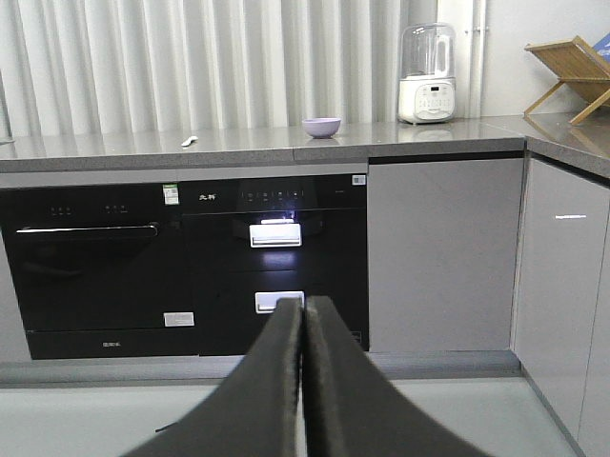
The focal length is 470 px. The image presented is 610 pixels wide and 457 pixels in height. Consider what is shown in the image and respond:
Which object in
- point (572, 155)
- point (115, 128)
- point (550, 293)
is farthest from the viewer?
point (115, 128)

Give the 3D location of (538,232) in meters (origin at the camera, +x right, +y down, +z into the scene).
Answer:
(0.655, 0.052, 1.329)

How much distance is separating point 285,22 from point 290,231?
0.929m

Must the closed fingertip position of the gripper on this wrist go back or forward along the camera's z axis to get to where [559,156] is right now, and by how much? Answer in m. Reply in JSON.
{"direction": "forward", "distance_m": 1.059}

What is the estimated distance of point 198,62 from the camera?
6.485 ft

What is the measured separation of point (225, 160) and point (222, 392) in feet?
4.512

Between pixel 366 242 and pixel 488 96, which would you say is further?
pixel 488 96

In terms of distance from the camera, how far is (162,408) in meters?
1.558

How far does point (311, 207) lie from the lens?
4.809ft

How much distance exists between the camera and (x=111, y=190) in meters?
1.468

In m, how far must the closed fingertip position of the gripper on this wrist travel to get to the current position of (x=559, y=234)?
1.264

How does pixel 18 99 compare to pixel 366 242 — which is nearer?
pixel 366 242

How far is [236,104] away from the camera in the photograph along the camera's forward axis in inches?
80.16

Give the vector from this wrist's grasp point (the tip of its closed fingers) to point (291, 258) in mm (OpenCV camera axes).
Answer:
(-41, 114, 1400)

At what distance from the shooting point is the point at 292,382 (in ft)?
0.264

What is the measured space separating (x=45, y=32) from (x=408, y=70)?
4.964 feet

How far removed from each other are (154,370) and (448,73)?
1.507 metres

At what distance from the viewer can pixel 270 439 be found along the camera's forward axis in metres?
0.061

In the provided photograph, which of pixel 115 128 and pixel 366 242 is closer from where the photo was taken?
pixel 366 242

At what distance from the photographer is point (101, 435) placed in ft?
4.766

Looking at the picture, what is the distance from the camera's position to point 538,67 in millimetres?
1895

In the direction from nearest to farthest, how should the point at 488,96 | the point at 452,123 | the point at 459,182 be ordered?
the point at 459,182 → the point at 452,123 → the point at 488,96

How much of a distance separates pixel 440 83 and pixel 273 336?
70.39 inches

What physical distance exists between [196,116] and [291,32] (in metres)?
0.526

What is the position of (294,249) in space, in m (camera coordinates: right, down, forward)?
(-0.032, 0.115, 1.511)

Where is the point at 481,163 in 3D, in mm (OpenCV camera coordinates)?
(523, -150, 1398)

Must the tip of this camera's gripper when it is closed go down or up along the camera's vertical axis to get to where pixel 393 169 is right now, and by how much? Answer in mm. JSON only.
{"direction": "up", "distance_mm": 162}
